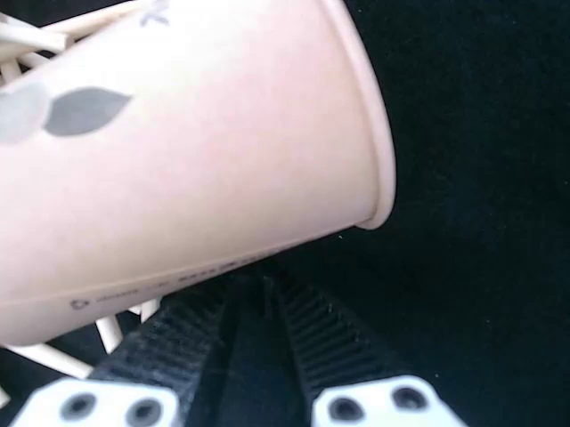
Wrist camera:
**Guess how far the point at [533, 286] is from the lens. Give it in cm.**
approx. 14.1 centimeters

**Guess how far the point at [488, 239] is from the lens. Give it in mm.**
approx. 143 millimeters

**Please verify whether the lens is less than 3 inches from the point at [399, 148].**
no

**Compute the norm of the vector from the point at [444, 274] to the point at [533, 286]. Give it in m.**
approx. 0.031 meters

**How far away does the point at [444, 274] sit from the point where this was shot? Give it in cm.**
approx. 14.2 centimeters

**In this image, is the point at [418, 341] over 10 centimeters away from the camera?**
yes

